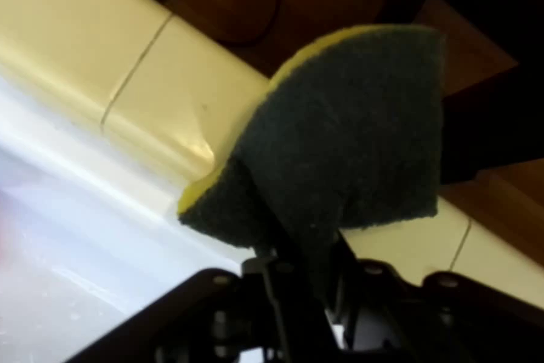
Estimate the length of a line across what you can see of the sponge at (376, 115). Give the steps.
Physical span ≈ 6.8 cm
Opposite edges: (287, 232), (438, 36)
Span in the image = √((438 - 287)² + (232 - 36)²) = 247 px
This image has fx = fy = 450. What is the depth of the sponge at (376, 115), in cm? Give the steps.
Depth = focal length · physical span / span in the image = 450 · 6.8 / 247 = 12.4 cm
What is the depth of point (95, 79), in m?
0.167
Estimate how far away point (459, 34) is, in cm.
116.5
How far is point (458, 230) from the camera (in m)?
0.193
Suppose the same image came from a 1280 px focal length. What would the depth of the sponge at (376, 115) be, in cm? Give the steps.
Depth = focal length · physical span / span in the image = 1280 · 6.8 / 247 = 35.2 cm
